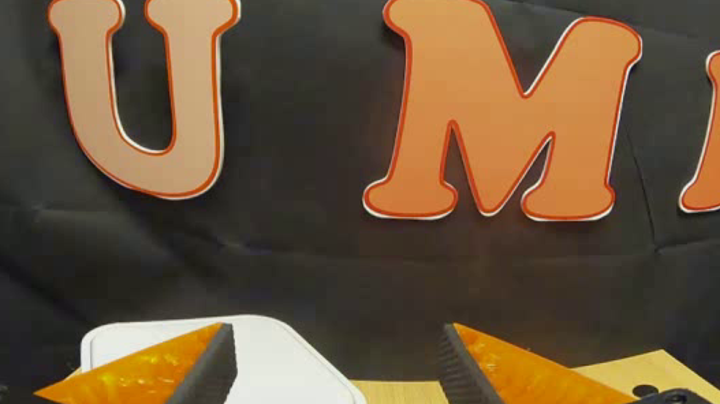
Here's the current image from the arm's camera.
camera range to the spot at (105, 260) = 26 inches.
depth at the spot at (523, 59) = 21 inches.
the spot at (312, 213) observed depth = 24 inches.
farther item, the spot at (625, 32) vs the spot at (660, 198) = The spot at (660, 198).
